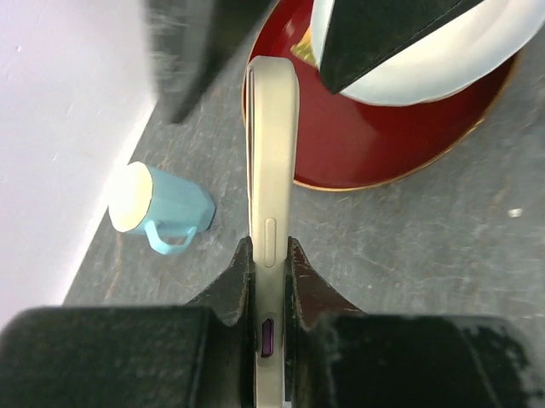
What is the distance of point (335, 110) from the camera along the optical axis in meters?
0.376

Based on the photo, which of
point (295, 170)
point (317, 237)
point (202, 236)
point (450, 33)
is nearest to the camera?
point (450, 33)

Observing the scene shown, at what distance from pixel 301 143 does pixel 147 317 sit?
37.0cm

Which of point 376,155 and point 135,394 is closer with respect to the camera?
point 135,394

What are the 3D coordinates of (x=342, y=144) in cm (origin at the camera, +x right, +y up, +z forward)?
(7.1, 6.6, 36.1)

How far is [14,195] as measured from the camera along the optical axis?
0.537 meters

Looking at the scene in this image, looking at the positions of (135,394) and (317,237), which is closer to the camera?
(135,394)

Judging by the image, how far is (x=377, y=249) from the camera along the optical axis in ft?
1.058

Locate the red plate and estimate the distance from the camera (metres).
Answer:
(375, 144), 0.340 metres

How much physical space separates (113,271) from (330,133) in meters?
0.436

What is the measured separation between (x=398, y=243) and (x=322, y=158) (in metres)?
0.124

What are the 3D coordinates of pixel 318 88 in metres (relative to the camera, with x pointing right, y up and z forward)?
(0.048, 0.138, 0.395)

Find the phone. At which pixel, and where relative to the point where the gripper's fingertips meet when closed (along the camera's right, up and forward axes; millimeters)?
[271,161], offset (0, 31, -49)

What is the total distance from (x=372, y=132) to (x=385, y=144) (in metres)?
0.021

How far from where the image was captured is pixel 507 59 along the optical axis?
0.266 meters

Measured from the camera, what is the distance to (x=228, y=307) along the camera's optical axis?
0.076m

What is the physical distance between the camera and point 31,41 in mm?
467

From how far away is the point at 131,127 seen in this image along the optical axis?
61.4 cm

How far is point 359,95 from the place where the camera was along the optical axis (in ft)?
0.996
